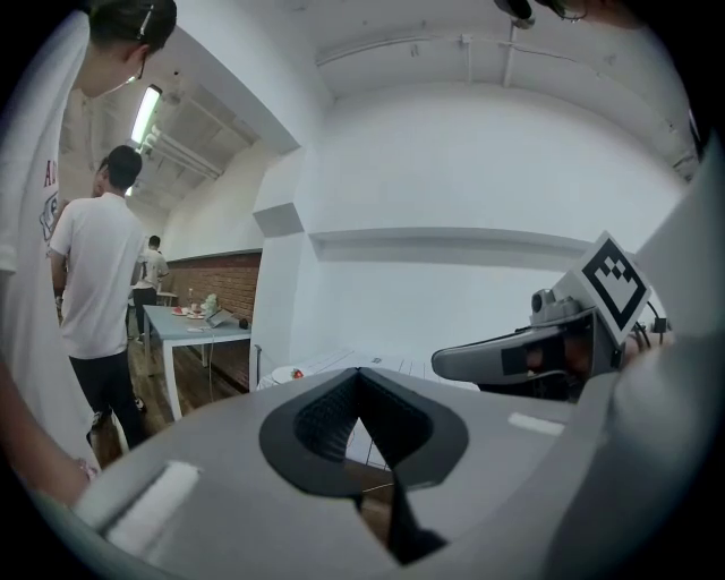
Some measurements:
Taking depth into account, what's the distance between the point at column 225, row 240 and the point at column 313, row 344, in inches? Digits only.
56.0

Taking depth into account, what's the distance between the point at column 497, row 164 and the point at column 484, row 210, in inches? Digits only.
14.8

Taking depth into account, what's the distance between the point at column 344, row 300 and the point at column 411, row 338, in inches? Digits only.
18.8

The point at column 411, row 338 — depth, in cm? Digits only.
95.6

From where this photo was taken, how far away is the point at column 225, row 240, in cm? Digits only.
146.1

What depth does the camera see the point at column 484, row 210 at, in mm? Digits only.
752

